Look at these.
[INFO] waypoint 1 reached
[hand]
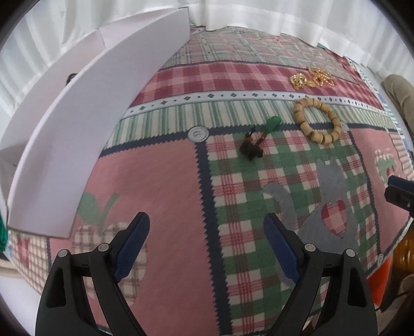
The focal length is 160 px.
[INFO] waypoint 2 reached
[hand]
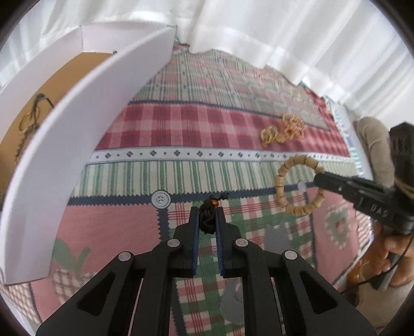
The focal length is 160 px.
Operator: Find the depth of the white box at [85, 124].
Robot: 14.3 cm
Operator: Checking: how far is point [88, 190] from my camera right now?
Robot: 16.2 cm
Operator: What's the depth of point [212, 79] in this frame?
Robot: 30.7 cm
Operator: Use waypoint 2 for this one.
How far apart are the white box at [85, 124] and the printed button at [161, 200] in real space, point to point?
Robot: 13.2 cm
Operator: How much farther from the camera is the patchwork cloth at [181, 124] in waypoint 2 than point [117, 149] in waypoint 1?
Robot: 6.1 cm
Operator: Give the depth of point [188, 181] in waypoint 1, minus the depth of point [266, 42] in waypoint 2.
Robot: -15.9 cm
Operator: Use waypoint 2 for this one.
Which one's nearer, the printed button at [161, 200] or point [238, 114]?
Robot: the printed button at [161, 200]
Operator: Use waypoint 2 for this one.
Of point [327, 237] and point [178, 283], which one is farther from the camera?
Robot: point [327, 237]
